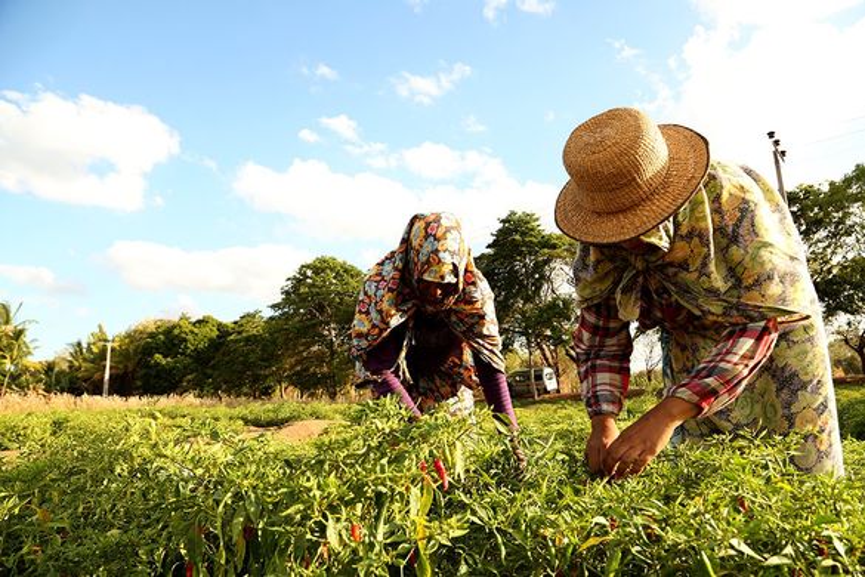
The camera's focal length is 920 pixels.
Operator: Please work out how wide the straw hat at pixel [627, 175] is. [centimeters]
Robot: Around 37 centimetres.
Operator: Determine whether the woman wearing straw hat at pixel [689, 292] is narrower than 95 centimetres.
Robot: Yep.
Operator: Depth estimate for the woman wearing straw hat at pixel [689, 292], please. [centimeters]
Robot: Around 217 centimetres.
